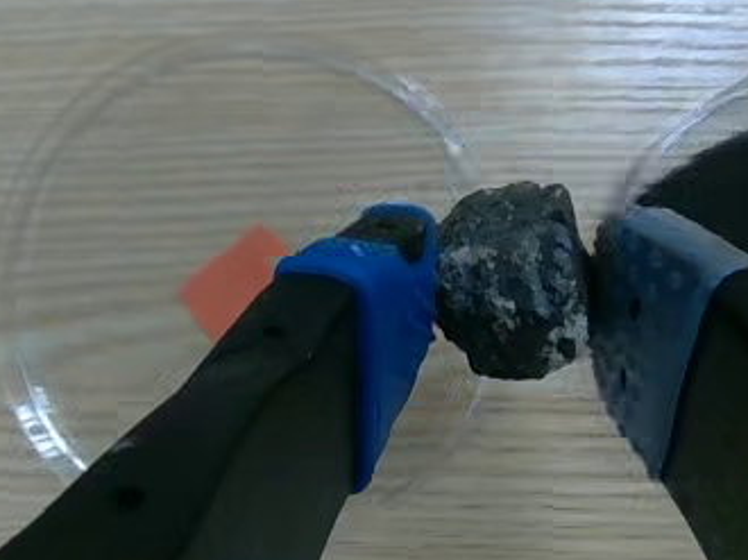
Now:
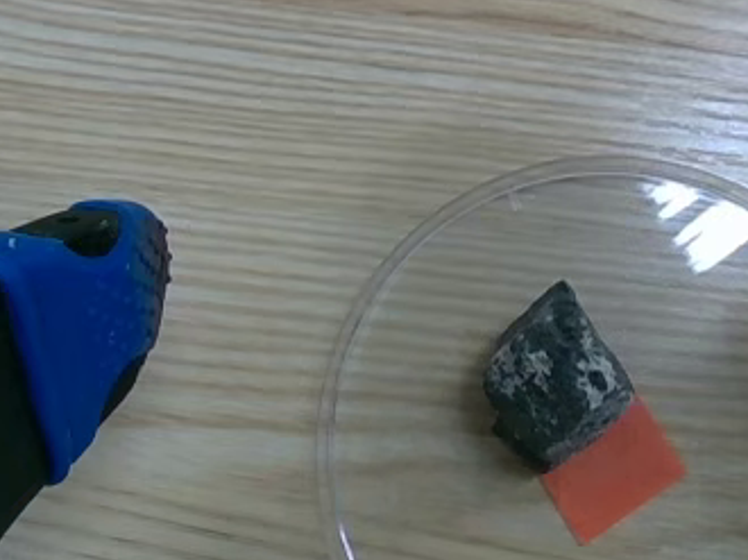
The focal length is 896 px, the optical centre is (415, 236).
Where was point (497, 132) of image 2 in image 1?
[168, 38]
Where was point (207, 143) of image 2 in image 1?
out of view
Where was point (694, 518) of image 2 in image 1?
hidden
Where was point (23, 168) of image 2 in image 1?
out of view
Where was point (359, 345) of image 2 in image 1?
[68, 243]
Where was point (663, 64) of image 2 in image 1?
out of view
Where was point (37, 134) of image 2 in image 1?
out of view
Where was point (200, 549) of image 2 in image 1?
out of view
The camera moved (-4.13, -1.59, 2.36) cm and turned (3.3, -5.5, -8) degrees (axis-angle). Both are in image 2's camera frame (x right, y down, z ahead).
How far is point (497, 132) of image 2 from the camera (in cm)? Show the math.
Same point in image 1: (168, 38)
Lens distortion: small
Without the rotation = (168, 38) rotated by (-3.3, 5.5, 8) degrees = (286, 69)
Parallax in x = 286 − 497 = -211 px
Pixels from centre = 286 − 415 = -129 px
Depth = (focal length × move right − pixels from centre × move ahead) / parallax = (896 × (-4.13) − (-129) × 2.36) / (-211) = (-3700.48 − (-304.44)) / (-211) = -3396.04 / (-211) = 16.1 cm
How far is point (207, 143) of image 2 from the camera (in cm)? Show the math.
Same point in image 1: out of view, so can't triangulate
Estimated depth ≈ 16.3 cm
